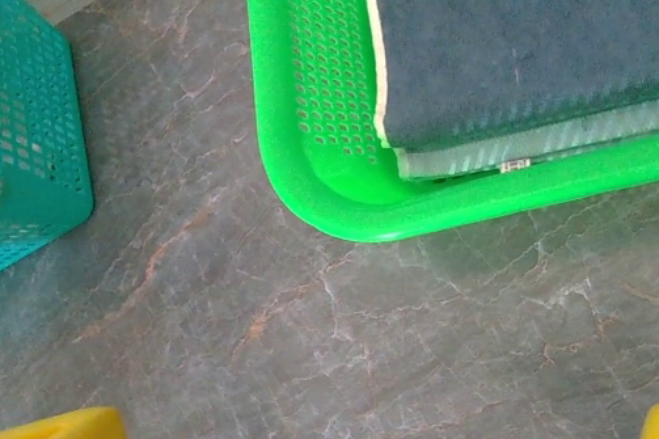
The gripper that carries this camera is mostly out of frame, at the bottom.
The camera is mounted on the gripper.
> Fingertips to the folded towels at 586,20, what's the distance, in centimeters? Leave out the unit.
24.3
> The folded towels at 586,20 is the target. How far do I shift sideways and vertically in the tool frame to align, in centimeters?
10.3 to the right, 5.9 up
